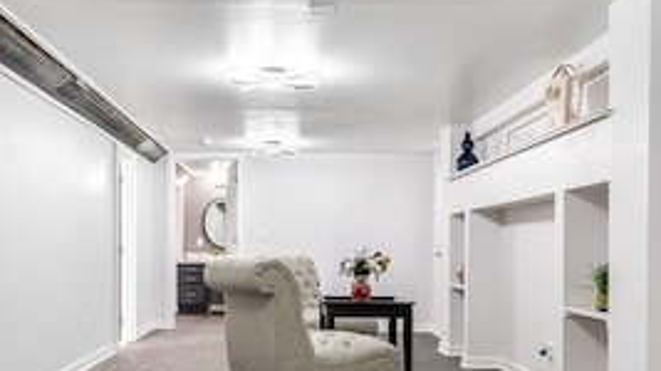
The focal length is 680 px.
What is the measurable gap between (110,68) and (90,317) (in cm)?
226

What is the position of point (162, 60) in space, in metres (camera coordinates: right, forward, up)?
(-1.12, 4.42, 0.81)

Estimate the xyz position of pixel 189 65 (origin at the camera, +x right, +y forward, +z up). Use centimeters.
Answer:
(-96, 454, 80)

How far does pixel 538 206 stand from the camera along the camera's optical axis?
5317 millimetres

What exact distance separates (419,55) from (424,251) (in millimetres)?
4806

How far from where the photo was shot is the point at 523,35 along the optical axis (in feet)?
13.4

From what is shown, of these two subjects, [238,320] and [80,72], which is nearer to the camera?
[238,320]

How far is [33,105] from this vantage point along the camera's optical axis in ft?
14.2

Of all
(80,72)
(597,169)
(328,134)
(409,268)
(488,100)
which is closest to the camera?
(597,169)

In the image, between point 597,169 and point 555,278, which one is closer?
point 597,169

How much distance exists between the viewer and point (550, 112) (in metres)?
4.50

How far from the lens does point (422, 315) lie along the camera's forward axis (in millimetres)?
8789

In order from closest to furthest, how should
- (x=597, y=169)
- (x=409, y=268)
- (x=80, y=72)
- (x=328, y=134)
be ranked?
(x=597, y=169), (x=80, y=72), (x=328, y=134), (x=409, y=268)

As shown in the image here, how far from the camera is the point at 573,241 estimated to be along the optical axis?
405 centimetres

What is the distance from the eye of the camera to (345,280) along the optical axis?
345 inches

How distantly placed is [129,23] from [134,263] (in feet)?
14.0

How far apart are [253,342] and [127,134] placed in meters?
3.27

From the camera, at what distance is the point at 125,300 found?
23.6 ft

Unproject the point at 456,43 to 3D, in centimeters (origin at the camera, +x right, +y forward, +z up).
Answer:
(73, 418, 84)

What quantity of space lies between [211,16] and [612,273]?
7.86ft

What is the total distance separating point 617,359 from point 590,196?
3.43 feet

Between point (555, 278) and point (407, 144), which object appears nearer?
point (555, 278)

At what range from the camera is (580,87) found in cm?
430
